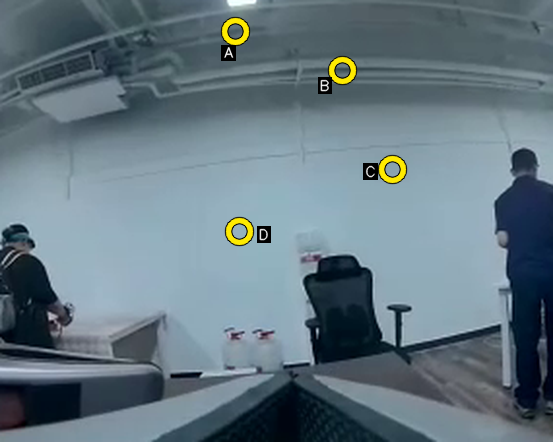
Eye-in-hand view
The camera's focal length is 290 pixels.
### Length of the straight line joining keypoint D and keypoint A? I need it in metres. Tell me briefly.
The distance is about 2.02 m.

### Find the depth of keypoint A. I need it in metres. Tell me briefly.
I'd estimate 2.67 m.

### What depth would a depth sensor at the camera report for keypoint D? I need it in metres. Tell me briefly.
It's roughly 2.98 m from the lens.

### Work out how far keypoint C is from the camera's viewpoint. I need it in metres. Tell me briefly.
About 3.02 m from the camera.

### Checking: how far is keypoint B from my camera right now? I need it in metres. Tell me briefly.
2.71 m or so.

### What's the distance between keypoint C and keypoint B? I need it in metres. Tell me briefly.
Roughly 1.16 m in a straight line.

